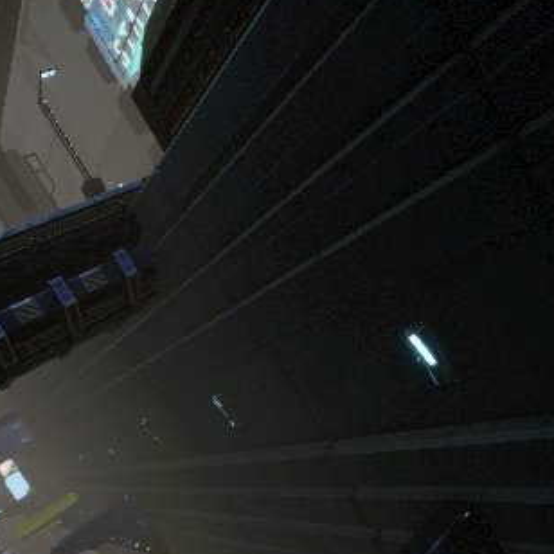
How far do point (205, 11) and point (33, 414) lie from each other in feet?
88.8

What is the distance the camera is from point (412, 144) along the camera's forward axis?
20.9 feet

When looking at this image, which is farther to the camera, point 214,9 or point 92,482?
point 92,482

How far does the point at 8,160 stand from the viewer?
2888cm

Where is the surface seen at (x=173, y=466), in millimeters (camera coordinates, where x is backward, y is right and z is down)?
(-17358, -3188, 5937)

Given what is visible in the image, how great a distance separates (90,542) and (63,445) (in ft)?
30.4

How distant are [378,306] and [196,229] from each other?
383 centimetres

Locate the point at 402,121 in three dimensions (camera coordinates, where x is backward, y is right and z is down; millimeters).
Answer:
(-6365, 1348, -1617)

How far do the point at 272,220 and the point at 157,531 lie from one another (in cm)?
1843

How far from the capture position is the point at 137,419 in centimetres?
1843

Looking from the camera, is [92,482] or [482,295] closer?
[482,295]

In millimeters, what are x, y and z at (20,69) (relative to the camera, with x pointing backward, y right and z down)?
(-49663, -20513, -16318)

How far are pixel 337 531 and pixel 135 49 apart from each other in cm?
2406

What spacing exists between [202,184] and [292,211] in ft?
7.18

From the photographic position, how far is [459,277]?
6.85 metres

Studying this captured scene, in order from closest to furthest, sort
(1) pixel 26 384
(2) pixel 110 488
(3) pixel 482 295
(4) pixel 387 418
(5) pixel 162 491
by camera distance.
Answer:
(3) pixel 482 295 < (4) pixel 387 418 < (5) pixel 162 491 < (2) pixel 110 488 < (1) pixel 26 384

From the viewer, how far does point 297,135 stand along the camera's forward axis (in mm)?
7604

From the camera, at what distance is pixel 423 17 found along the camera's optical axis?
575cm

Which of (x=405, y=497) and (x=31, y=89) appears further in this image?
(x=31, y=89)

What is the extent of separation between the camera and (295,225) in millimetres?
8338

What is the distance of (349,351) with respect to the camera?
895 centimetres

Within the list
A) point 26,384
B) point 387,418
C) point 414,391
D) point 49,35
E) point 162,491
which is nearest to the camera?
point 414,391

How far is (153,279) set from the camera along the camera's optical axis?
1200 cm
